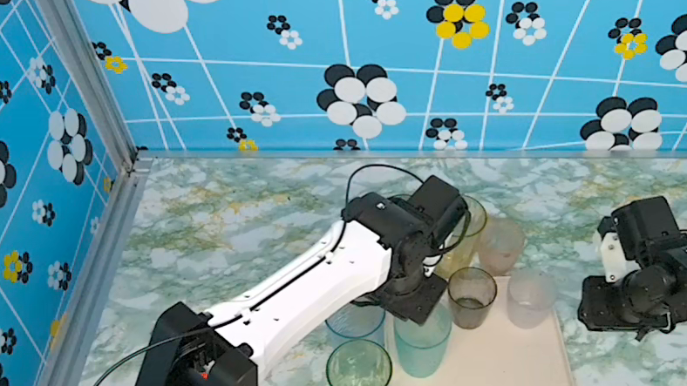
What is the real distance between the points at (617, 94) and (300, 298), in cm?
84.1
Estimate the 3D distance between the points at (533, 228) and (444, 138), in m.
0.263
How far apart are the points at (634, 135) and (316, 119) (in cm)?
61.4
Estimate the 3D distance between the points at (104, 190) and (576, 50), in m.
0.901
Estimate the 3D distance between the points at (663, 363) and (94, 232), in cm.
99.0
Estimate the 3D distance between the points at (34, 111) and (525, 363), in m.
0.849
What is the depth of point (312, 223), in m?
1.129
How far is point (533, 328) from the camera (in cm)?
99.3
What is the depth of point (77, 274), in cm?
112.0
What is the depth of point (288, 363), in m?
0.964
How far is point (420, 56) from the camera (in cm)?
111.3
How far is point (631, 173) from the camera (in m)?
1.199
